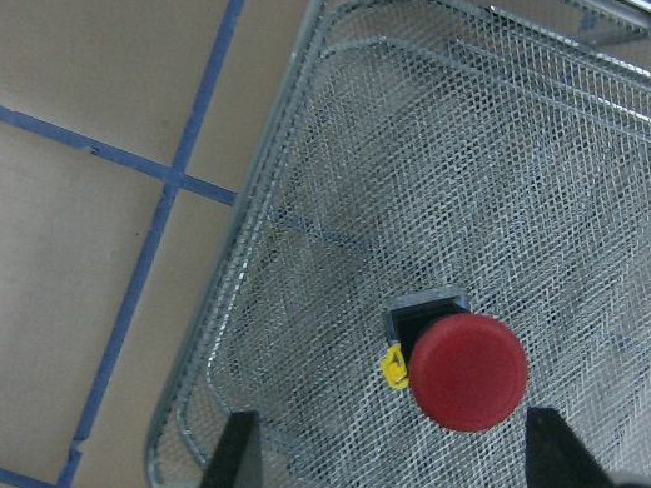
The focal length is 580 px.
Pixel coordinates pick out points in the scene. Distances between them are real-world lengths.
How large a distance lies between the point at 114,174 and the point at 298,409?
20.5 centimetres

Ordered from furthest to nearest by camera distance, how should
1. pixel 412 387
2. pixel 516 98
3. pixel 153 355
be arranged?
1. pixel 153 355
2. pixel 516 98
3. pixel 412 387

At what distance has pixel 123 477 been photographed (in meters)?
0.423

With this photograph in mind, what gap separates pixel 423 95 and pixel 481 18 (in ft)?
0.387

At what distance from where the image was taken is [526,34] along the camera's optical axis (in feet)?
0.911

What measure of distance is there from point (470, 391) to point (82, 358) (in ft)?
1.031

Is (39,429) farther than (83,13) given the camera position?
Yes

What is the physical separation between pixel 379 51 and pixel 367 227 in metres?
0.119

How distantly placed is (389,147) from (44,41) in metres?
0.241

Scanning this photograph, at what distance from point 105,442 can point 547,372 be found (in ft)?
1.024

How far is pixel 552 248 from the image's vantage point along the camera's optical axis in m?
0.399

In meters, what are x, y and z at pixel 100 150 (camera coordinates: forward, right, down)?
(0.399, -0.152, -0.063)

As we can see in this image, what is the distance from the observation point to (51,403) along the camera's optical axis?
41.6 centimetres

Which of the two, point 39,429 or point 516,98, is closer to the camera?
point 516,98

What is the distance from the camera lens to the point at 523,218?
39.7 cm

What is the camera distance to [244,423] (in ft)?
0.480

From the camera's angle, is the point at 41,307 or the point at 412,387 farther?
the point at 41,307

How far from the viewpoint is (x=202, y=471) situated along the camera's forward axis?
1.035 ft

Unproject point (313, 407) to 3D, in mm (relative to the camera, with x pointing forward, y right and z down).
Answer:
(408, -8, 113)

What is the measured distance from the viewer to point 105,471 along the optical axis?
422 mm

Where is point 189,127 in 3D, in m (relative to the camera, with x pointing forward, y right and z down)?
(0.400, -0.093, -0.080)

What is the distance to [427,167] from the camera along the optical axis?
0.394 meters

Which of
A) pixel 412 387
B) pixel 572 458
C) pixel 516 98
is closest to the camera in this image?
pixel 572 458
